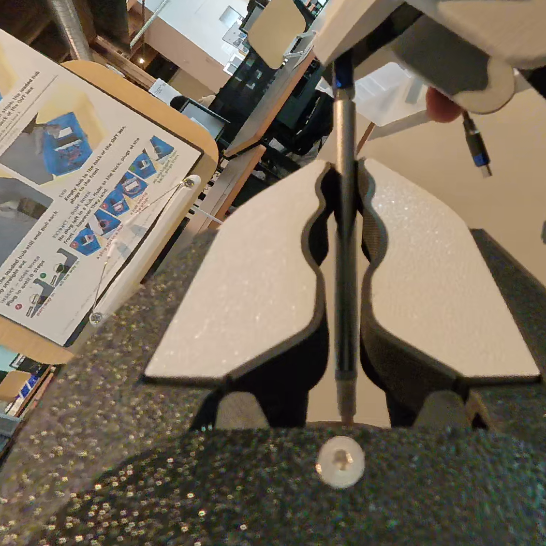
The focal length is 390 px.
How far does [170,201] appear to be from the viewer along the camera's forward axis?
521 mm

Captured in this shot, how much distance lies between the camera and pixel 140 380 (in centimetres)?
7.2

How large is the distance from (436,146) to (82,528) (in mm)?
379

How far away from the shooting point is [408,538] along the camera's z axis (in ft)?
0.155

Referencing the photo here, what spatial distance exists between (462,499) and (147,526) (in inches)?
1.41

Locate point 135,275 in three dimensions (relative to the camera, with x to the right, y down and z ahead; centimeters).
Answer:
(-16.1, -0.8, 52.9)

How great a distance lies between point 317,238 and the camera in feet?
0.331

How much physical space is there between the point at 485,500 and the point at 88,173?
562 millimetres

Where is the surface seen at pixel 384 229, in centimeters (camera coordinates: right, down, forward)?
(2.7, -1.1, 9.0)

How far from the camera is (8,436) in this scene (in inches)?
152.69

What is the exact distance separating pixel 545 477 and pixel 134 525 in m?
0.048

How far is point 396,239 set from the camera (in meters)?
0.087

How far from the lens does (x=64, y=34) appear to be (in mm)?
4663

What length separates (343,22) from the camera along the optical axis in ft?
0.327

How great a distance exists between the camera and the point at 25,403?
5.515 meters

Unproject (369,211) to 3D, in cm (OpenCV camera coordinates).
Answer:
(2.5, -1.7, 9.5)
